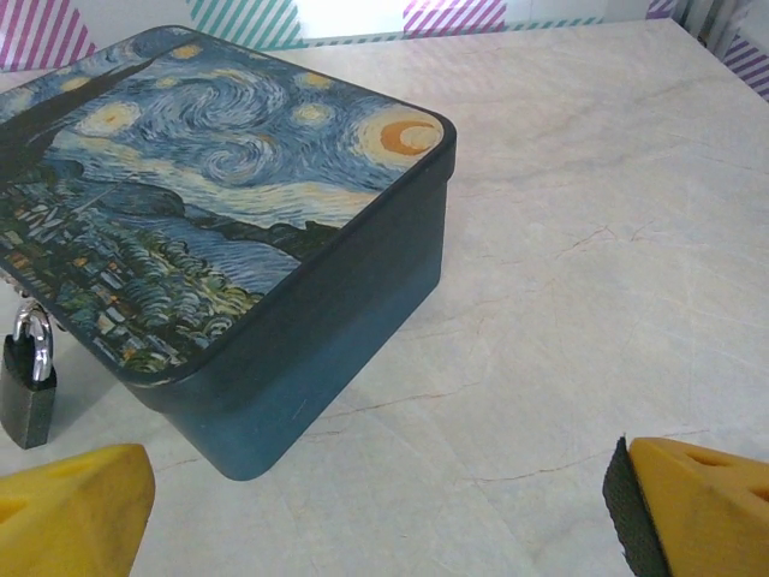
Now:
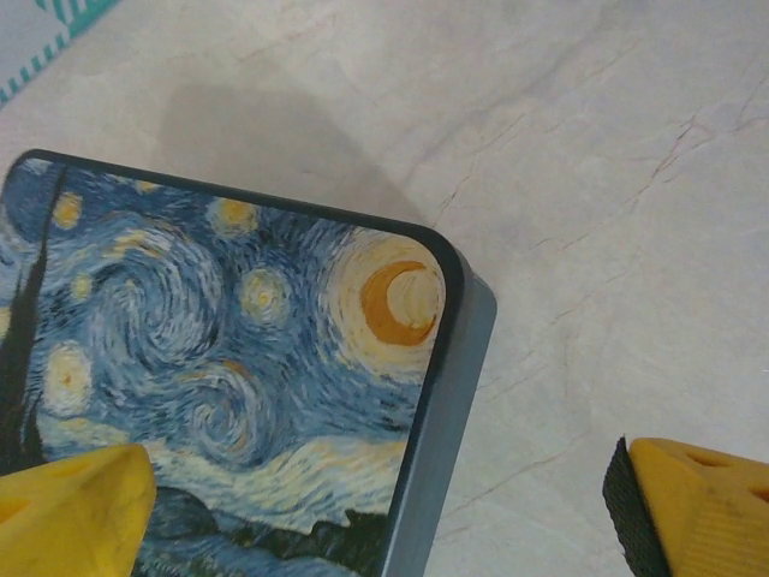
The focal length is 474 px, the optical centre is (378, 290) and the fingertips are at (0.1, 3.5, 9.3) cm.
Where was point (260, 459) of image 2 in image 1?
[252, 184]
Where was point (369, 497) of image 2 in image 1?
[331, 217]
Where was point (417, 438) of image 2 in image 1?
[387, 197]
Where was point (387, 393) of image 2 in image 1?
[376, 171]
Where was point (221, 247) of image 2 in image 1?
[295, 89]
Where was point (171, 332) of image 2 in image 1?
[225, 114]
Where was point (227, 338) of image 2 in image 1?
[270, 125]
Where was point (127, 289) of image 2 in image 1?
[206, 90]
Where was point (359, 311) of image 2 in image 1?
[378, 134]
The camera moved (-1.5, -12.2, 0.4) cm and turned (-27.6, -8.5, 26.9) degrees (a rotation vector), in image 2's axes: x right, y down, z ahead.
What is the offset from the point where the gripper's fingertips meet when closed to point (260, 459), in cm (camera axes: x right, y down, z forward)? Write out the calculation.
Same point in image 1: (252, 184)
Lens distortion: small
Corrected for the turn = (252, 184) rotated by (27.6, 8.5, -26.9) degrees = (205, -15)
Disparity in y = -15 - 459 = -474 px
Pixels from centre = -15 - 290 = -305 px
Depth = (focal length × move down - pixels from centre × move ahead) / disparity = (474 × (-12.2) - (-305) × 0.4) / (-474) = (-5782.8 - (-122)) / (-474) = -5660.8 / (-474) = 11.9 cm
Right of the camera = (x - centre x) × depth / focal length = (260 - 378) × 11.9 / 474 = -3.0 cm
Down from the camera = (y - centre y) × depth / focal length = (459 - 290) × 11.9 / 474 = 4.2 cm
Offset = (right, down, depth) - fingertips = (-3.0, 4.2, 11.9) - (0.1, 3.5, 9.3) = (-3.1, 0.7, 2.6) cm
Between the fingers? no
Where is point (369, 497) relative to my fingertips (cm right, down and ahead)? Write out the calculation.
Same point in image 1: (331, 217)
Lens distortion: small
Corrected for the turn = (331, 217) rotated by (27.6, 8.5, -26.9) degrees = (304, -26)
Disparity in y = -26 - 497 = -523 px
Pixels from centre = -26 - 290 = -316 px
Depth = (focal length × move down - pixels from centre × move ahead) / disparity = (474 × (-12.2) - (-316) × 0.4) / (-523) = (-5782.8 - (-126.4)) / (-523) = -5656.4 / (-523) = 10.8 cm
Right of the camera = (x - centre x) × depth / focal length = (369 - 378) × 10.8 / 474 = -0.2 cm
Down from the camera = (y - centre y) × depth / focal length = (497 - 290) × 10.8 / 474 = 4.7 cm
Offset = (right, down, depth) - fingertips = (-0.2, 4.7, 10.8) - (0.1, 3.5, 9.3) = (-0.3, 1.2, 1.5) cm
Between the fingers? maybe
